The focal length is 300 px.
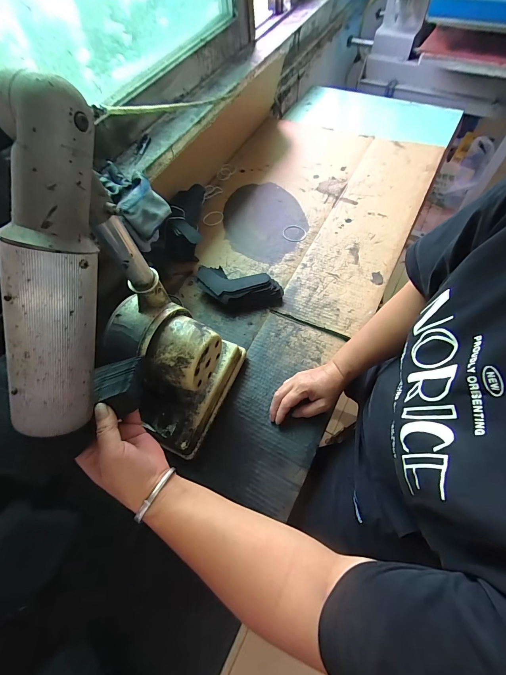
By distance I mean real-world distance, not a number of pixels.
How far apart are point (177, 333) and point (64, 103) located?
0.26m

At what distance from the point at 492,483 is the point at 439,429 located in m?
0.06

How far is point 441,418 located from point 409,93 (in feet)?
4.63

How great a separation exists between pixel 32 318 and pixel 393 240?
712 millimetres

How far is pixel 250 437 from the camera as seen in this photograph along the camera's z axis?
0.52m

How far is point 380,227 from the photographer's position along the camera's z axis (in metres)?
0.72

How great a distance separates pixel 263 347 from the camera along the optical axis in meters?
0.60

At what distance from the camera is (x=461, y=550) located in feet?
0.72

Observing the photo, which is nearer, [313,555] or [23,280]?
[23,280]

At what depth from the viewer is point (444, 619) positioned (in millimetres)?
183

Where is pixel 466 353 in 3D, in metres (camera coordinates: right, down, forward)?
(0.187, 0.014, 0.261)

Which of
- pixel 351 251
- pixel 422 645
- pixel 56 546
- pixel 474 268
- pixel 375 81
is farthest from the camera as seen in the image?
pixel 375 81

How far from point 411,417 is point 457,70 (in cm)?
131.2

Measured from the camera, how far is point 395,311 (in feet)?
1.46

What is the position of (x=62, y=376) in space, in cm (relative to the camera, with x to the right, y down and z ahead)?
(-15.7, 3.2, 24.6)

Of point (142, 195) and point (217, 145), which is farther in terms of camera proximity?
point (217, 145)

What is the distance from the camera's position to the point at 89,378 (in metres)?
0.27

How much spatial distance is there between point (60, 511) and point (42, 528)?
2.8 centimetres

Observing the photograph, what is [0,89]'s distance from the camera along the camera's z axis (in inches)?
7.39

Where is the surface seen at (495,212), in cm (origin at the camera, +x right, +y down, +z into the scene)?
(21.5, -11.1, 26.5)

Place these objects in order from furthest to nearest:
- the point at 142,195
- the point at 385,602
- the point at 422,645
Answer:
the point at 142,195 > the point at 385,602 > the point at 422,645

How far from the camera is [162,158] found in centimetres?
68.9

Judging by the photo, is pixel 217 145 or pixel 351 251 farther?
pixel 217 145
